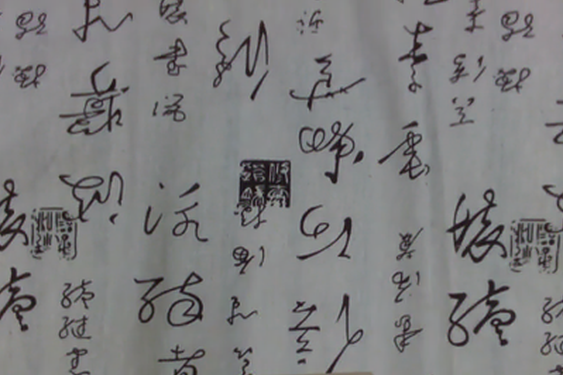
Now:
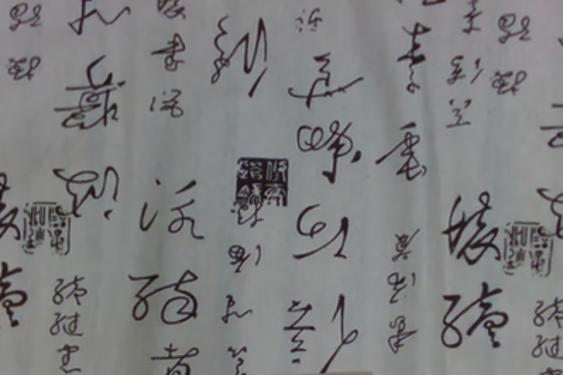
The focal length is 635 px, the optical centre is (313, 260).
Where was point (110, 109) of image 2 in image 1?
[114, 114]
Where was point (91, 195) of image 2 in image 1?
[96, 200]
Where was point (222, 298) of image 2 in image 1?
[227, 299]
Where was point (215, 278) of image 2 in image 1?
[219, 280]
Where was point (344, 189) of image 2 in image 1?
[347, 189]
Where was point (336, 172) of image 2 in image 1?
[338, 173]
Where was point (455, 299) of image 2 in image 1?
[460, 297]
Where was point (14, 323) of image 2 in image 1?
[24, 327]
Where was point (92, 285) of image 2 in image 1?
[99, 289]
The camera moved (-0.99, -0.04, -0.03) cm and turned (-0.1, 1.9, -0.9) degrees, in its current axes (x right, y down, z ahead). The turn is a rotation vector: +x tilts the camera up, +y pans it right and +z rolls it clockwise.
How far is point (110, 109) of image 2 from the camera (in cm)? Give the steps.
Same point in image 1: (114, 114)
Lens distortion: small
Corrected for the turn = (114, 114) rotated by (0.1, -1.9, 0.9) degrees = (93, 108)
Shift in x = 93 - 110 = -17 px
Pixels from centre = 93 - 313 = -220 px
Depth = (focal length × move right - pixels from centre × move ahead) / shift = (635 × (-0.99) - (-220) × (-0.03)) / (-17) = (-628.65 - 6.6) / (-17) = -635.25 / (-17) = 37.4 cm
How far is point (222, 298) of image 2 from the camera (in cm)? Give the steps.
Same point in image 1: (227, 299)
Lens distortion: small
Corrected for the turn = (227, 299) rotated by (0.1, -1.9, 0.9) degrees = (205, 297)
Shift in x = 205 - 222 = -17 px
Pixels from centre = 205 - 313 = -108 px
Depth = (focal length × move right - pixels from centre × move ahead) / shift = (635 × (-0.99) - (-108) × (-0.03)) / (-17) = (-628.65 - 3.24) / (-17) = -631.89 / (-17) = 37.2 cm
